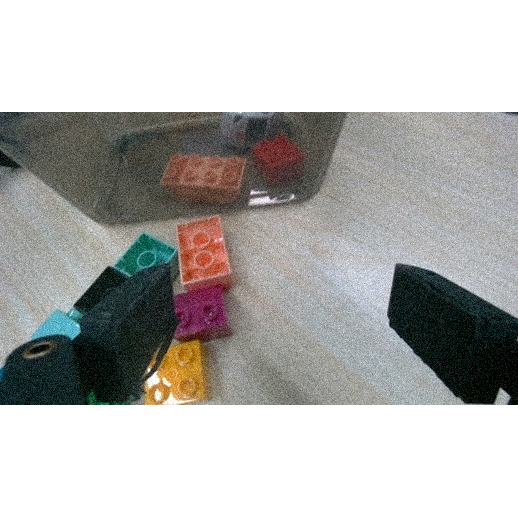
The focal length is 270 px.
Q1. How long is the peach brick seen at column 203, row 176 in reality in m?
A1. 0.061 meters

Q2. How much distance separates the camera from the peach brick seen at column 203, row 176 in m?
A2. 0.205 meters

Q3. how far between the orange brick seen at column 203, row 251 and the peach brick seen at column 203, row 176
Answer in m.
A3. 0.066 meters

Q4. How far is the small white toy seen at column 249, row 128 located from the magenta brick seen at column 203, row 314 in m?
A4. 0.157 meters

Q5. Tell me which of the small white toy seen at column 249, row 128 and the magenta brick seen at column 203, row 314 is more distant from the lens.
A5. The small white toy

